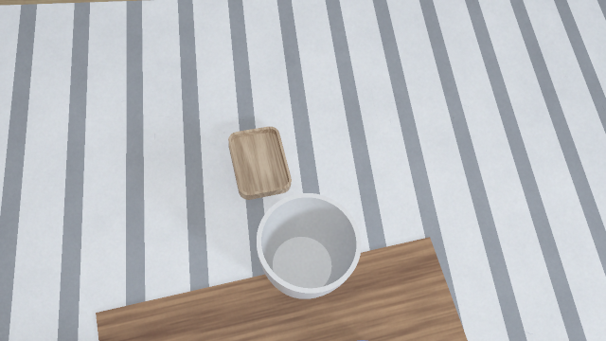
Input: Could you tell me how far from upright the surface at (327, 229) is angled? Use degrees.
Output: 13
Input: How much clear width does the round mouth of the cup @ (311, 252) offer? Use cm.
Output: 8
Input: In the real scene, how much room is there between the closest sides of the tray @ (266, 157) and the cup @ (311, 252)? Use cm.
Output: 4
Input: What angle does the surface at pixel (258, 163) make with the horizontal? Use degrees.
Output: 0
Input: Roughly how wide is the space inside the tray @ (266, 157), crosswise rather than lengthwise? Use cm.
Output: 5
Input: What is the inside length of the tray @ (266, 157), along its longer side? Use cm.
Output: 6
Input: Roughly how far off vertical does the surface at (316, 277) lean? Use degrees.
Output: 90
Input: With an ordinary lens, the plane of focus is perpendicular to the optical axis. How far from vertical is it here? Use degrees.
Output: 63
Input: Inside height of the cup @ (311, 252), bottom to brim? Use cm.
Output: 6
